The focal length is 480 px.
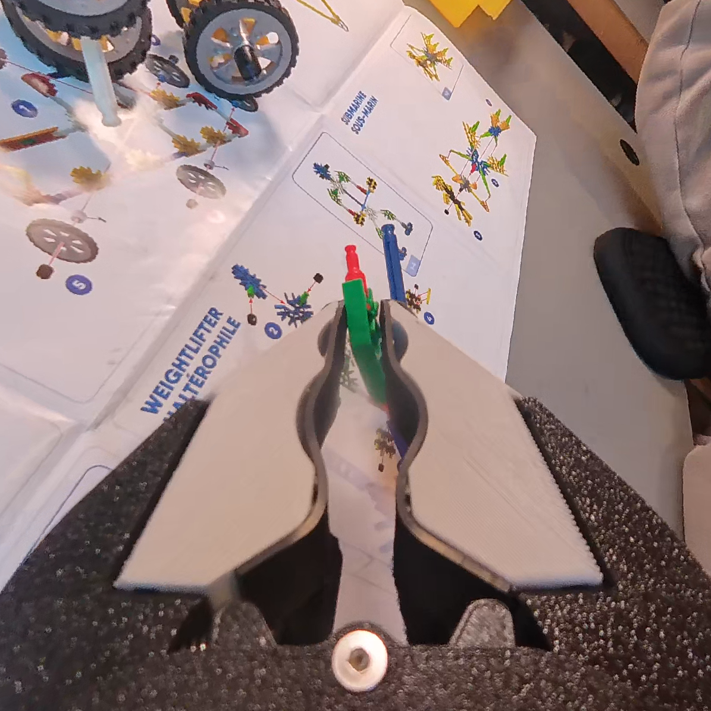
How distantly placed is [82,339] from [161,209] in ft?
0.190

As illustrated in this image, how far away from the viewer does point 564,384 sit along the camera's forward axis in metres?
0.270

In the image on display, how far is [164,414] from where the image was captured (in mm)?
144

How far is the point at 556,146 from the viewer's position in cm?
41.2

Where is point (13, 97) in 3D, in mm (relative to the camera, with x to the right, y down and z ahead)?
(-109, -83, 159)

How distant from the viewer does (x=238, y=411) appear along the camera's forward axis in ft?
0.309

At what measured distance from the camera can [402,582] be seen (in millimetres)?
156

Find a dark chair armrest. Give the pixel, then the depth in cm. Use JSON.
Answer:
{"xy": [655, 299], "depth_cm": 34.8}

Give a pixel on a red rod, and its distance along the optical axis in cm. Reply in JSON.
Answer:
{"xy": [352, 262], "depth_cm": 14.4}

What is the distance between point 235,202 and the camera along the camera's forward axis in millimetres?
192

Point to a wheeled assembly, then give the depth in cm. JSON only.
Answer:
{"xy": [124, 3], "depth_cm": 14.7}

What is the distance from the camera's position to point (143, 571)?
0.066 metres

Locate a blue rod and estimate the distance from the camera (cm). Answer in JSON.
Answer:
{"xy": [392, 262], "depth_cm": 19.5}

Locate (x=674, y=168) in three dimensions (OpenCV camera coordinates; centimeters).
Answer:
(26.5, -15.5, 38.6)

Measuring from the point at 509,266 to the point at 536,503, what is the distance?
0.237 meters

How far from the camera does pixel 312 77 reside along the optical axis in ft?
0.829
